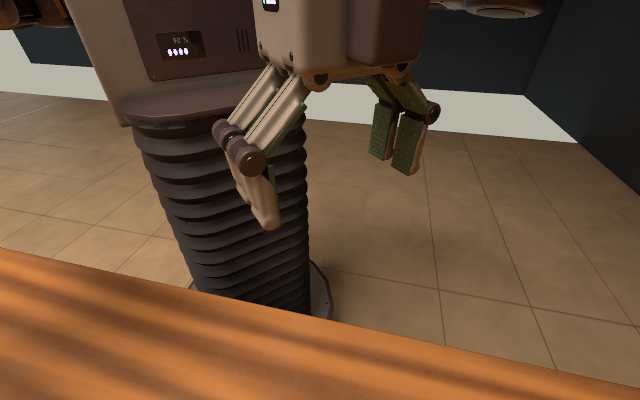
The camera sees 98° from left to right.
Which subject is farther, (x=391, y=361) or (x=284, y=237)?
(x=284, y=237)

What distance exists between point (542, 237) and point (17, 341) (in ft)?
7.269

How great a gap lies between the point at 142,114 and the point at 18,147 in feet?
11.464

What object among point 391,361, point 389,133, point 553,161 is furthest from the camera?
point 553,161

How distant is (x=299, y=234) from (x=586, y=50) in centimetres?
388.0

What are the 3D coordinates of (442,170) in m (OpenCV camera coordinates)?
(1.031, -0.248, 2.368)

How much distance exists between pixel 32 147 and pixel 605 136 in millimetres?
5259

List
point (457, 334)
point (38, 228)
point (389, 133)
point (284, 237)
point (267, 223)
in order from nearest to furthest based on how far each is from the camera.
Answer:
point (267, 223) → point (389, 133) → point (284, 237) → point (457, 334) → point (38, 228)

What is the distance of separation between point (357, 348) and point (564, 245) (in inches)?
77.58

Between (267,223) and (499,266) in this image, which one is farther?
(499,266)

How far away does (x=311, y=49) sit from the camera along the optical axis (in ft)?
0.423

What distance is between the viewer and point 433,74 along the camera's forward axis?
418.3 centimetres

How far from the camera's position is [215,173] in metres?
0.484

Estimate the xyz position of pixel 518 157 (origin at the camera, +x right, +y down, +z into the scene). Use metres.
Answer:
(1.804, -0.386, 2.557)

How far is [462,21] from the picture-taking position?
147.36 inches

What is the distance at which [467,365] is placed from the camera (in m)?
0.293

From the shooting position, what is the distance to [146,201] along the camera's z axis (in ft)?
6.584

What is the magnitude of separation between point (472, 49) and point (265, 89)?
475.3 centimetres

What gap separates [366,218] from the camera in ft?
6.123

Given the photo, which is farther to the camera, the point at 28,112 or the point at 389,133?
the point at 28,112

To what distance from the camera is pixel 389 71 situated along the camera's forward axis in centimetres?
16.5

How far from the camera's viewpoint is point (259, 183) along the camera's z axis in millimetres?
156

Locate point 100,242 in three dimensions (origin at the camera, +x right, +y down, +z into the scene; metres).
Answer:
(-1.311, 0.254, 1.681)
